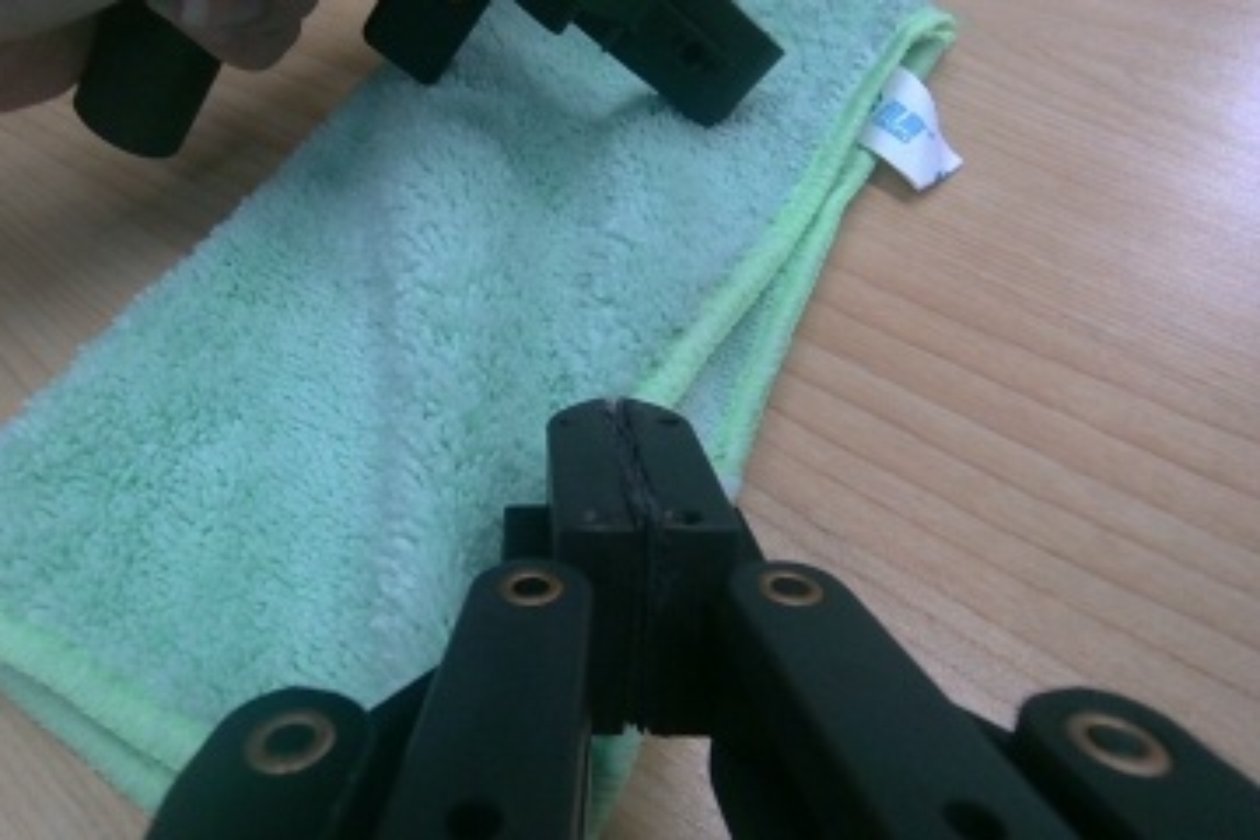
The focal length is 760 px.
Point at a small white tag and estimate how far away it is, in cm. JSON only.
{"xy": [901, 138], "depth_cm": 17.1}
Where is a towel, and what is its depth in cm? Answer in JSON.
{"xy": [519, 250], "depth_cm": 15.8}
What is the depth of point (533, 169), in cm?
17.1
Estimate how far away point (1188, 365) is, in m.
0.140
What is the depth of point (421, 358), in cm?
12.8
